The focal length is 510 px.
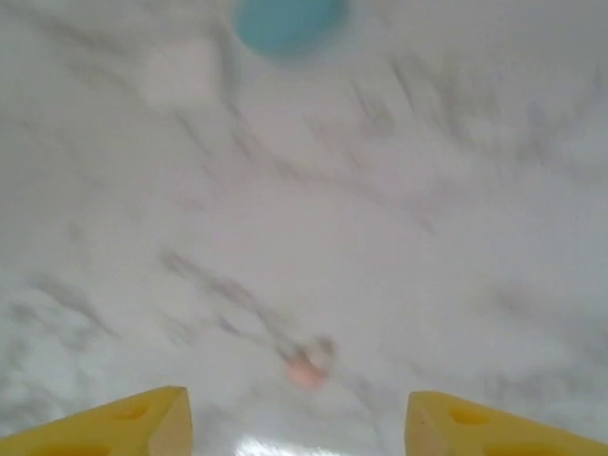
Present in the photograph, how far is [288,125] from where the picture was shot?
0.949ft

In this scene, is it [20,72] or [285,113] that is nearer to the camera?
[285,113]

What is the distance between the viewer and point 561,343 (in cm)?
23.0

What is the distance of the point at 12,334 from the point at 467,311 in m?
0.33

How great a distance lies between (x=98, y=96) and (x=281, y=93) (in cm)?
14.5

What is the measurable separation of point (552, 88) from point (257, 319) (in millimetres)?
193

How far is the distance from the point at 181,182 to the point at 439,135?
16.0cm

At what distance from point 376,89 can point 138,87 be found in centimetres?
16.6

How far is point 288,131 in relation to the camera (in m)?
0.29

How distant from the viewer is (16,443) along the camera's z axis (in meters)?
0.07

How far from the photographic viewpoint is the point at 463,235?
249 mm

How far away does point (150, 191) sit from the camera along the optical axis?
0.33 metres

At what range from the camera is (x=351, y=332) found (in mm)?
273

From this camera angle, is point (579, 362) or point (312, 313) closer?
point (579, 362)

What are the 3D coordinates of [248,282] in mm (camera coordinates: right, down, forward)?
(-32, 31, 300)

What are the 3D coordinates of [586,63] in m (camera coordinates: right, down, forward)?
(0.126, -0.074, 0.226)

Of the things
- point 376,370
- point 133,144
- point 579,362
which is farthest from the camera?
point 133,144

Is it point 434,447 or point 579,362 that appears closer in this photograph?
point 434,447

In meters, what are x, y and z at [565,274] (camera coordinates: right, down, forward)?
(0.117, 0.021, 0.230)

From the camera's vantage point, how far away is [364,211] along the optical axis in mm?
270

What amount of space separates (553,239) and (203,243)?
0.631 ft

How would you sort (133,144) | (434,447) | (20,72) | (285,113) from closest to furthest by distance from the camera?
1. (434,447)
2. (285,113)
3. (133,144)
4. (20,72)

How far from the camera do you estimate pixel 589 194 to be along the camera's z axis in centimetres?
22.6
